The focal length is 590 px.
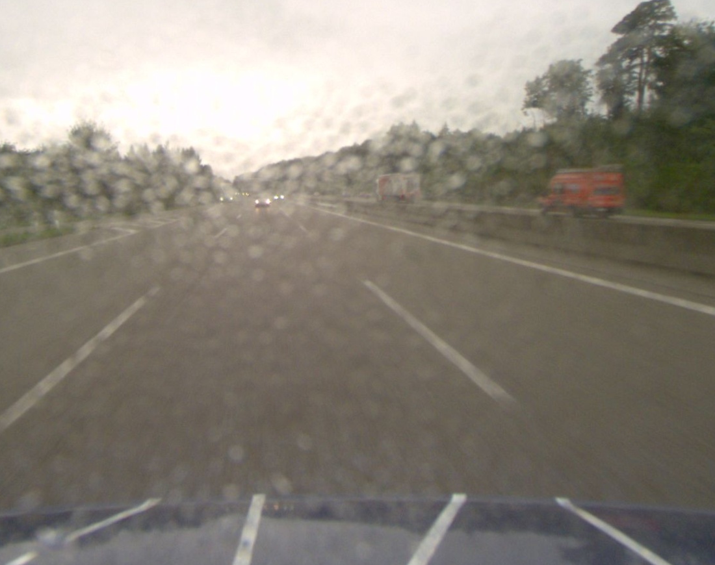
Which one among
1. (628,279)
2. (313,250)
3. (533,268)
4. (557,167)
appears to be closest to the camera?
(628,279)

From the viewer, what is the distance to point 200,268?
13.0 meters

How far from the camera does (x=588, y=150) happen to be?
240 ft

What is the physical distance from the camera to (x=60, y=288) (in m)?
10.4

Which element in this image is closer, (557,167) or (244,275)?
(244,275)

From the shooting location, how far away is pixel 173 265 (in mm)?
13806

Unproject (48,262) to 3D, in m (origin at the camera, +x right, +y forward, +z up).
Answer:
(-8.11, 14.41, 0.47)

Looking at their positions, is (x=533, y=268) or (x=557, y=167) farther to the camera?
(x=557, y=167)

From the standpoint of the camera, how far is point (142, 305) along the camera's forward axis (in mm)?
8794

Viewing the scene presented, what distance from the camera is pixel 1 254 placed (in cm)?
1651

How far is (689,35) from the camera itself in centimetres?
7852

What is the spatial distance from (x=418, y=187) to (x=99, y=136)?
1519 inches

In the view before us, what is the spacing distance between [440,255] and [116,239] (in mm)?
13229

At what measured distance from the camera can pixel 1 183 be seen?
40745mm

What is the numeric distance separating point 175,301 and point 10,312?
2.41 meters

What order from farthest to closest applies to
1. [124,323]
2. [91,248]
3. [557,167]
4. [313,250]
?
[557,167] > [91,248] > [313,250] > [124,323]

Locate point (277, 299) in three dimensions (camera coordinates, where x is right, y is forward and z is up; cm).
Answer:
(-134, 940, -25)

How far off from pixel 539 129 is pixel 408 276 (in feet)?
252

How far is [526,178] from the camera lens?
72598 mm

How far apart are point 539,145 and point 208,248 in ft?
240

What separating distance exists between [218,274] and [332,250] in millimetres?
5134

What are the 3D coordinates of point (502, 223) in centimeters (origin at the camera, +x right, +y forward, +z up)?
(439, 1971, 197)

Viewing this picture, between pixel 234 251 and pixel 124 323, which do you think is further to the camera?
pixel 234 251
